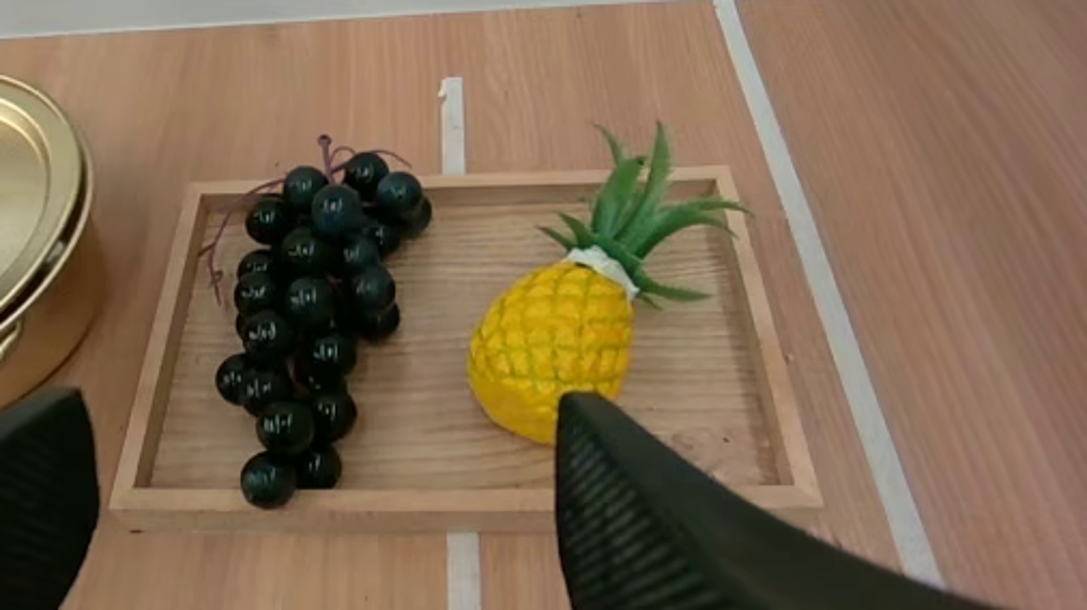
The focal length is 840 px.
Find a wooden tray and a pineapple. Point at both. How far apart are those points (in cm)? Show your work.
Wooden tray: at (428, 462), depth ≈ 32.8 cm
Pineapple: at (553, 338), depth ≈ 29.3 cm
Difference in the image plane ≈ 7.0 cm
Depth difference = 32.8 − 29.3 = 3.5 cm
Total distance = √(difference in the image plane² + depth difference²) = √(7.0² + 3.5²) = 7.8 cm
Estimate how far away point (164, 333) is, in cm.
35.7
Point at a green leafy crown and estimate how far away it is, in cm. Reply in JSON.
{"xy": [630, 224], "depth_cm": 33.0}
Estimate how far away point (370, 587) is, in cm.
30.9
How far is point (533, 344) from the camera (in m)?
0.293
